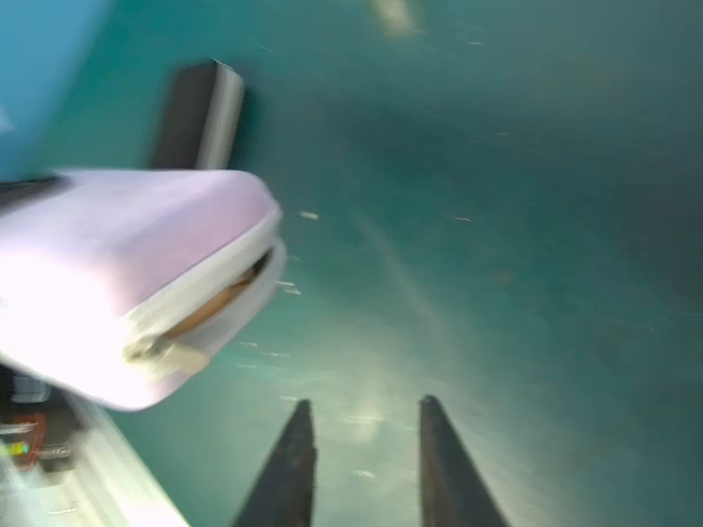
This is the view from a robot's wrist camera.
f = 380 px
In the end effector frame, the vertical misalignment between the approach axis and the zip slider at (145,352) is 15 mm up.
In the end effector frame, the vertical misalignment between the approach axis and the slim beige-tan umbrella at (224,303) is 13 mm up.
Depth-wise, along the approach, the zip slider at (145,352) lies in front of the fingers by 9 mm.
Counting only the direction the gripper points, the slim beige-tan umbrella at (224,303) is ahead of the jaw tips by 29 mm.
